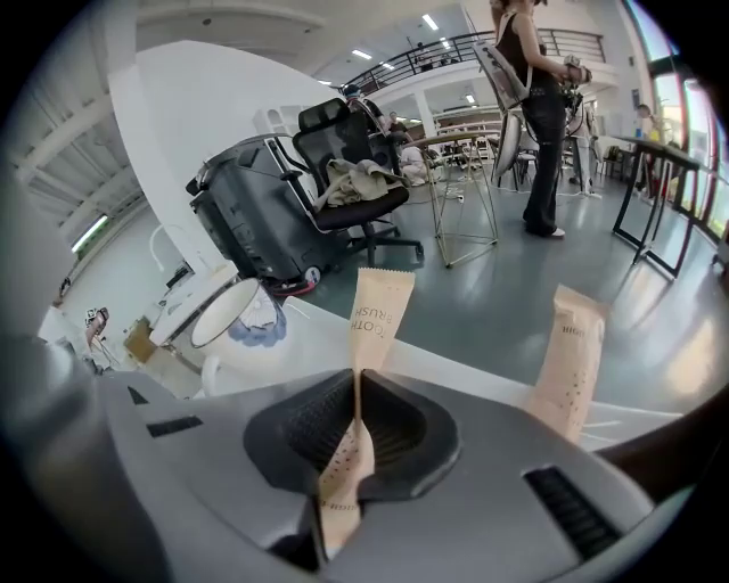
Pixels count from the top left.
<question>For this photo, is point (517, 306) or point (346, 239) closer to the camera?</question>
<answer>point (517, 306)</answer>
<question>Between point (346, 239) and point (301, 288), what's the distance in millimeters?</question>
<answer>583 mm</answer>
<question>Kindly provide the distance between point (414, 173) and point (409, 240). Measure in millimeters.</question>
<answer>2453 mm</answer>
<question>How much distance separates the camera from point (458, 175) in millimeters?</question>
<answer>2699 mm</answer>
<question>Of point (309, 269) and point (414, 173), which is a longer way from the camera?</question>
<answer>point (414, 173)</answer>
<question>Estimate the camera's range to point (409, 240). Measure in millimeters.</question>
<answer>1078 mm</answer>
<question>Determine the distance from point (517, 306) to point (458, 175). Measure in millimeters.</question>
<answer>3264 mm</answer>
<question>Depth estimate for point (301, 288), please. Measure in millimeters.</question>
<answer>1144 mm</answer>
